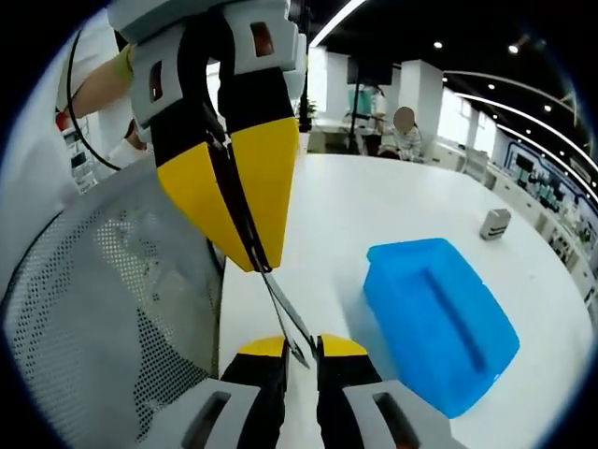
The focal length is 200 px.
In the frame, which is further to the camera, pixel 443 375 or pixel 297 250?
pixel 297 250

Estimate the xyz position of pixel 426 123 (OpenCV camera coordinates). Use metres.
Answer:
(2.515, -2.349, 2.877)

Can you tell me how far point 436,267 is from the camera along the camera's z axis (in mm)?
203

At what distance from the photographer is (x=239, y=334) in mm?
160

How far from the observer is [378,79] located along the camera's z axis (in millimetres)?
1200

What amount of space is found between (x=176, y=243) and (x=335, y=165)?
51.0 cm

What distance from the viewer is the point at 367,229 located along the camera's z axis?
29.8cm

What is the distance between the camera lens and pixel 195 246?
0.203 meters

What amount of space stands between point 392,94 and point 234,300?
16.505 feet

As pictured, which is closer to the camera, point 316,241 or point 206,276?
point 206,276

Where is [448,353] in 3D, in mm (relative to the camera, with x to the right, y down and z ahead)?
(145, 112, 132)

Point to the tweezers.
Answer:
(291, 311)

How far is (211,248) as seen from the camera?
9.01 inches

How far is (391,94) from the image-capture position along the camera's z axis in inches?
127.15

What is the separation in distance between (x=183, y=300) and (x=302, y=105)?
844 millimetres

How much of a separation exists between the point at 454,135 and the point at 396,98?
1.827 metres

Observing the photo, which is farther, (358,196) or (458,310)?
(358,196)

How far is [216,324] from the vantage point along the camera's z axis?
18.5 centimetres
